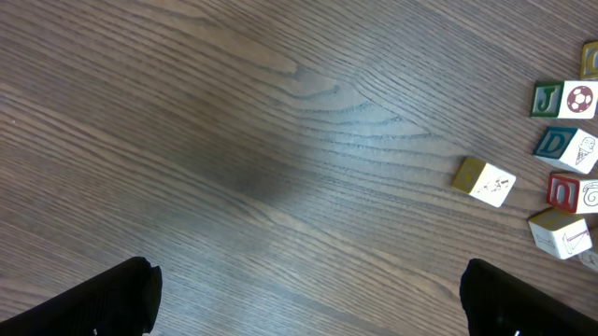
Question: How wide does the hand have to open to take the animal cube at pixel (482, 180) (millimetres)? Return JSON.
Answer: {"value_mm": 28}

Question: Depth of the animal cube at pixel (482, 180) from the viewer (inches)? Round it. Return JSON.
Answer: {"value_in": 10}

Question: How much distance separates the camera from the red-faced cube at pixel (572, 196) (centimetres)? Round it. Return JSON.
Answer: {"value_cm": 26}

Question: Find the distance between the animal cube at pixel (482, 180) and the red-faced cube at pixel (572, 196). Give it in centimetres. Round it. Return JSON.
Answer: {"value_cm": 9}

